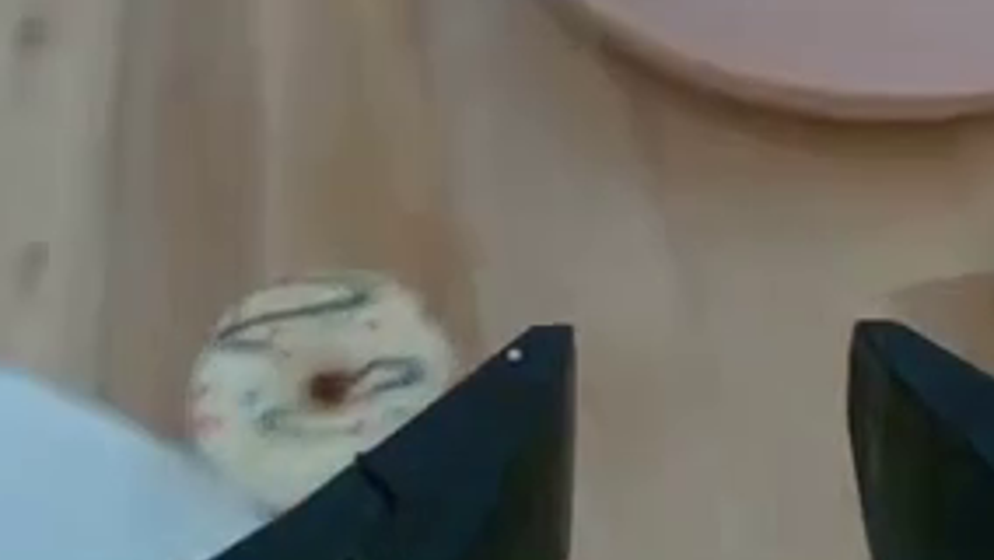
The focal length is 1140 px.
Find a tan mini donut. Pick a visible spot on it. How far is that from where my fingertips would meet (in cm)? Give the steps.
Where the fingertips would meet: pixel (722, 381), depth ≈ 11.0 cm
Tan mini donut: pixel (323, 362), depth ≈ 20.6 cm
Forward = object depth - fingertip depth = 20.6 - 11.0 = 9.6 cm
Right of the fingertips ≈ -6.3 cm
Down from the fingertips ≈ 1.3 cm
Distance = √(forward² + right² + down²) = √(9.6² + (-6.3)² + 1.3²) = 11.6 cm
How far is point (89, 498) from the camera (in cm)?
20.4
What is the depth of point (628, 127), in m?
0.272
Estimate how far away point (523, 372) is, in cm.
9.2
